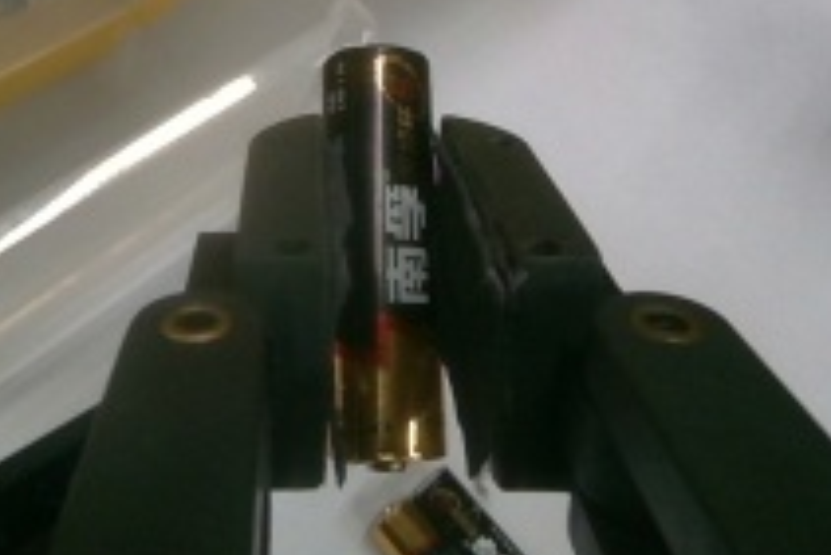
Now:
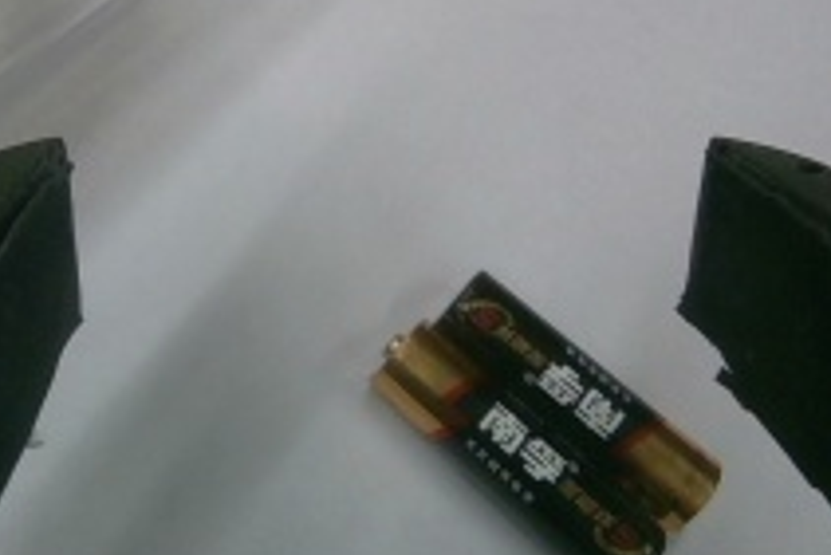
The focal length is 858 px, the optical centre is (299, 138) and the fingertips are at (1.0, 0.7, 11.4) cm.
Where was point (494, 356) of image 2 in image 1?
[447, 527]
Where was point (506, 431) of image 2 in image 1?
out of view
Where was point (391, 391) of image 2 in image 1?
[381, 541]
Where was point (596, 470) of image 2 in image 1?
out of view
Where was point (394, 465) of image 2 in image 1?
out of view
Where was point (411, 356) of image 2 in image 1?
[397, 519]
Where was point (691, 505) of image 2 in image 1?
out of view
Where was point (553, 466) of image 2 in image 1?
out of view
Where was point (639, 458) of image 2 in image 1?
out of view
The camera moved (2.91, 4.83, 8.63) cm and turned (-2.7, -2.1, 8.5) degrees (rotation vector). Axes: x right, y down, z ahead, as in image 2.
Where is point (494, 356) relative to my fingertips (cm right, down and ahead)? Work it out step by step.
Match in image 1: (447, 527)
Lens distortion: small
Without the rotation = (447, 527) rotated by (2.7, 2.1, -8.5) degrees = (529, 454)
Shift in y = 454 - 356 = 98 px
Pixels from centre = 454 - 138 = 316 px
Depth = (focal length * move down - pixels from centre * move ahead) / shift = (858 * 4.83 - 316 * 8.63) / 98 = (4144.14 - 2727.08) / 98 = 1417.06 / 98 = 14.5 cm
Right of the camera = (x - centre x) * depth / focal length = (494 - 299) * 14.5 / 858 = 3.3 cm
Down from the camera = (y - centre y) * depth / focal length = (356 - 138) * 14.5 / 858 = 3.7 cm
From the fingertips = (right, down, depth) - fingertips = (3.3, 3.7, 14.5) - (1.0, 0.7, 11.4) = (2.3, 3.0, 3.1) cm
Between the fingers? no
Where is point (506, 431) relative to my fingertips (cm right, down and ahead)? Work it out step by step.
Match in image 1: out of view, so can't triangulate
Depth: about 13.5 cm
Right of the camera = (x - centre x) * depth / focal length = (506 - 299) * 13.5 / 858 = 3.3 cm
Down from the camera = (y - centre y) * depth / focal length = (431 - 138) * 13.5 / 858 = 4.6 cm
From the fingertips = (right, down, depth) - fingertips = (3.3, 4.6, 13.5) - (1.0, 0.7, 11.4) = (2.3, 3.9, 2.1) cm
Between the fingers? no
